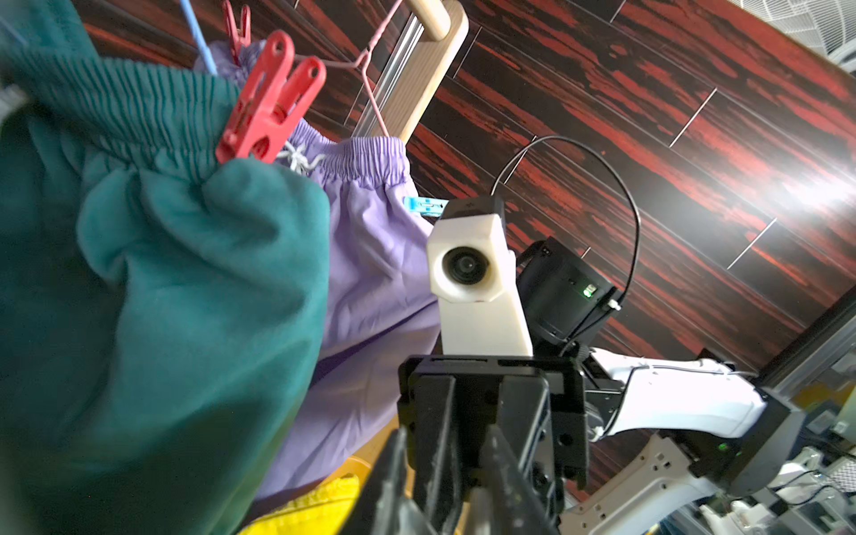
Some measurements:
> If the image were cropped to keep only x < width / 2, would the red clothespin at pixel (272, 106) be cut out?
no
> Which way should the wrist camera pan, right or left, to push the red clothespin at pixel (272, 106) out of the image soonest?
right
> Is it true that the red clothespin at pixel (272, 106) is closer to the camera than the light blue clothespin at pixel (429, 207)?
yes
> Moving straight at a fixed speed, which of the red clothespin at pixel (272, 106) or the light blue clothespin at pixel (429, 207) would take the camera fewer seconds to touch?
the red clothespin
